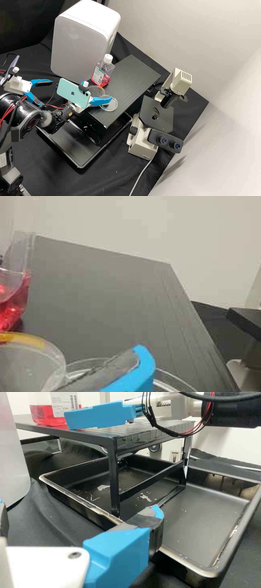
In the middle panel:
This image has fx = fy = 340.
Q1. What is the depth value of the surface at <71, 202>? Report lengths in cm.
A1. 99.5 centimeters.

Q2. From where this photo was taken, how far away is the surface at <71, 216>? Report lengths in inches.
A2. 39.7 inches.

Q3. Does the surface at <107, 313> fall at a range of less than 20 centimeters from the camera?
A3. No.

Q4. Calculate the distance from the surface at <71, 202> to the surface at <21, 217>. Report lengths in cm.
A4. 80.5 centimeters.

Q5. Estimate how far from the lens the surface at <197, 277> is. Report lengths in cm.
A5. 108.1 centimeters.

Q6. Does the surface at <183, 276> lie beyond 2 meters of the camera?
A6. No.

